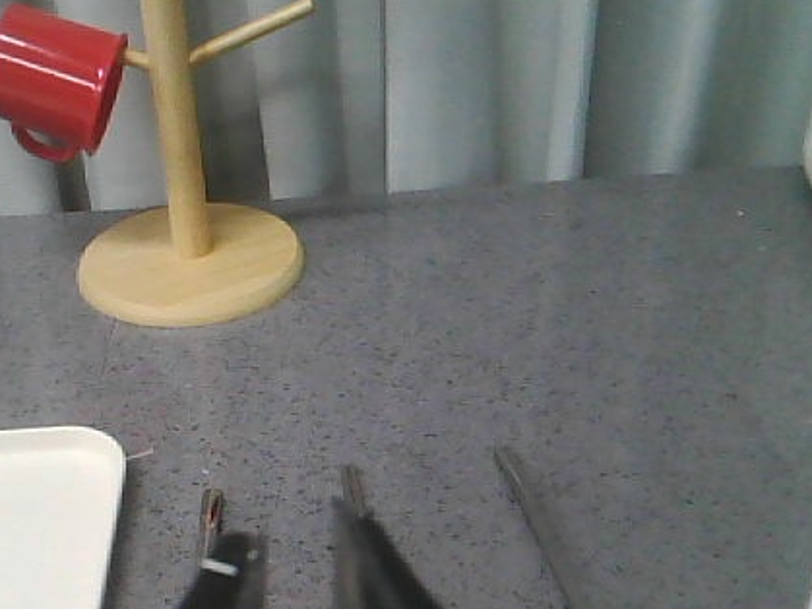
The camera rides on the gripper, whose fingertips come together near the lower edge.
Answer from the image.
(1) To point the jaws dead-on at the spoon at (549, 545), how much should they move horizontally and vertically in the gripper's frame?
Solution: 4.3 in right and 6.2 in down
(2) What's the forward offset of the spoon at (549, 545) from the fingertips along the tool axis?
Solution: ~10.1 in
